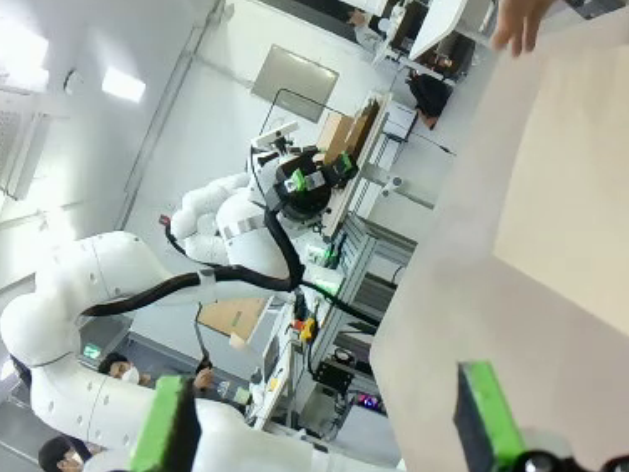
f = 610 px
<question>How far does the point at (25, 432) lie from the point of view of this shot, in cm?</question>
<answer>373.7</answer>
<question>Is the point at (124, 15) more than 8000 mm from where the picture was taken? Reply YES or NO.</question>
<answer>NO.</answer>
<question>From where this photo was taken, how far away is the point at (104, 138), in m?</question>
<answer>4.453</answer>
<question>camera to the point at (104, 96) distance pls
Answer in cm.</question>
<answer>408.8</answer>
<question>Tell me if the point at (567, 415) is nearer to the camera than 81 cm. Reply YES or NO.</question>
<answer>YES.</answer>
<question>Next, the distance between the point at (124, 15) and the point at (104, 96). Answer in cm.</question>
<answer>63.4</answer>
